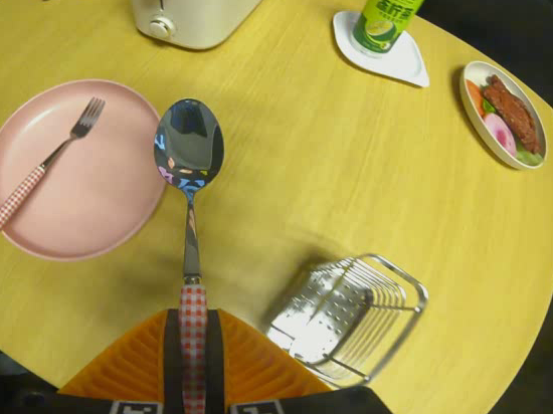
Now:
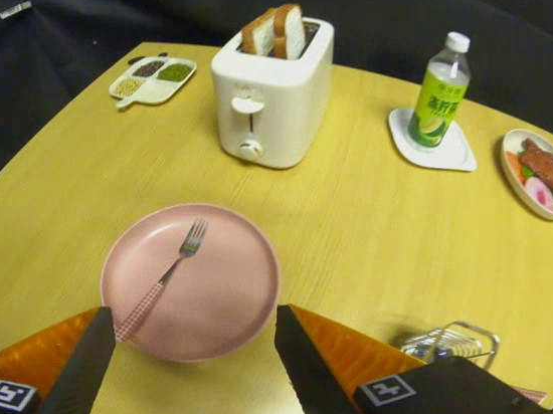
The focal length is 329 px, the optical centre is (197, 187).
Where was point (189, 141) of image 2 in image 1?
[105, 23]
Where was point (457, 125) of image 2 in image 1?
[412, 37]
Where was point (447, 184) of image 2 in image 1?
[391, 94]
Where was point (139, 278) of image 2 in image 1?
[22, 161]
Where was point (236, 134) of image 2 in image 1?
[147, 11]
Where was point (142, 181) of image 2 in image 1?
[48, 65]
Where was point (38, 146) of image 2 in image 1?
out of view
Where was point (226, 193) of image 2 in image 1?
[131, 75]
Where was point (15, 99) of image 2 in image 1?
out of view
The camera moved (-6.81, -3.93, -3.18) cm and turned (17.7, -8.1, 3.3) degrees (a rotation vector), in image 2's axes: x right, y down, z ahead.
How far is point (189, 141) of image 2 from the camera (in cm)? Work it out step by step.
Same point in image 1: (105, 23)
Lens distortion: too large to triangulate
Depth: about 52.1 cm
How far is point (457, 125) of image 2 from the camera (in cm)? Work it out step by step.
Same point in image 1: (412, 37)
Lens distortion: too large to triangulate
Depth: about 43.2 cm
